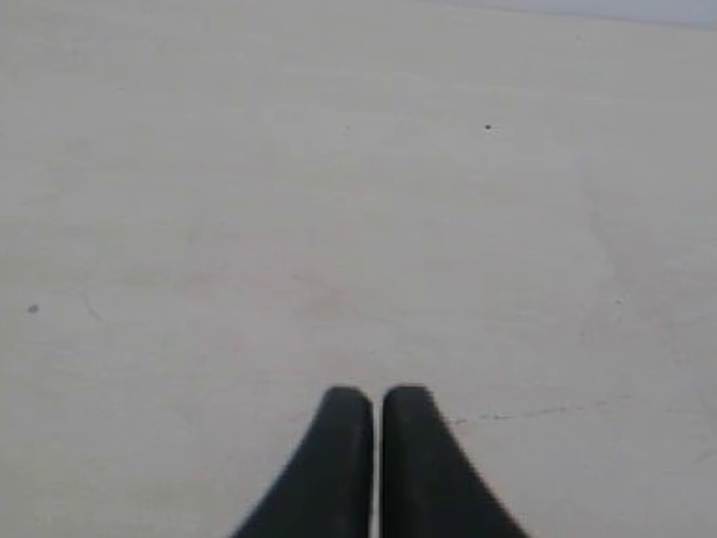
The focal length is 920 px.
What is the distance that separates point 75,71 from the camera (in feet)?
1.790

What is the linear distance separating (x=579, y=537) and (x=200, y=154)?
276 millimetres

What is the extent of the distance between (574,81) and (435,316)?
0.262m

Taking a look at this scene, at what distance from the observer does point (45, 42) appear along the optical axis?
57.3cm

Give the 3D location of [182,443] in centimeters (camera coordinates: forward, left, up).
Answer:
(33.9, 6.3, -6.2)

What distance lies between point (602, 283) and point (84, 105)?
0.298m

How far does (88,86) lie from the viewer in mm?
533

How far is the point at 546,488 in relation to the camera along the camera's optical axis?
335 mm

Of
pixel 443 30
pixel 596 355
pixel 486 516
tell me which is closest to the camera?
pixel 486 516

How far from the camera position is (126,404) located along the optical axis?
1.150ft

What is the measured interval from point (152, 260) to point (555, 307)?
182 millimetres

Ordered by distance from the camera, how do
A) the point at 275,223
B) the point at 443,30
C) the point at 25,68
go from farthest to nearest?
the point at 443,30 → the point at 25,68 → the point at 275,223

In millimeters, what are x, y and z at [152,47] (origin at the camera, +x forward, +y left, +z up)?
(580, 130, 140)

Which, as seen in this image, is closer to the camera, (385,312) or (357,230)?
(385,312)

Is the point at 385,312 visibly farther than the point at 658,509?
Yes

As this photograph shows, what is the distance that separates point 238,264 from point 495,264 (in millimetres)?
120

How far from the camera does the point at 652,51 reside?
2.101 ft

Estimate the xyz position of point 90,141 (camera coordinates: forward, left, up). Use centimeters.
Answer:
(48.9, 14.1, 6.8)

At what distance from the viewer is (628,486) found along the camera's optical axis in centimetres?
33.9

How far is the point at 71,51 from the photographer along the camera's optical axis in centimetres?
56.6

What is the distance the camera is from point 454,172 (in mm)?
493

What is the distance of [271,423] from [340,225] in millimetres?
128
